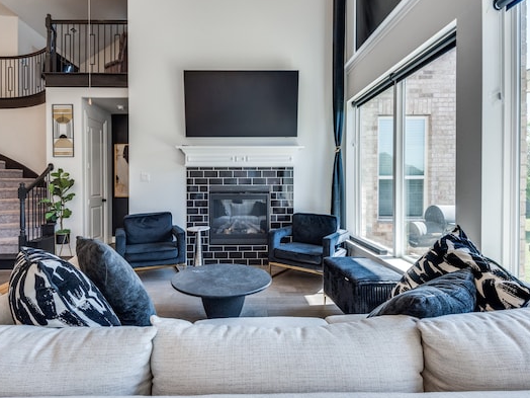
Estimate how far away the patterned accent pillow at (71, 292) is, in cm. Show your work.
Opposite edges: (11, 314), (117, 315)
True size ≈ 32.5 cm
Size in pixels = √((117 − 11)² + (315 − 314)²) = 106 px
Focal length ≈ 320 px
Distance = focal length × true size / size in pixels = 320 × 32.5 / 106 = 98.1 cm
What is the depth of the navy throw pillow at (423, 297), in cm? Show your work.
Opposite edges: (369, 314), (476, 299)
True size ≈ 33.1 cm
Size in pixels = √((476 − 369)² + (314 − 299)²) = 108 px
Distance = focal length × true size / size in pixels = 320 × 33.1 / 108 = 98.1 cm
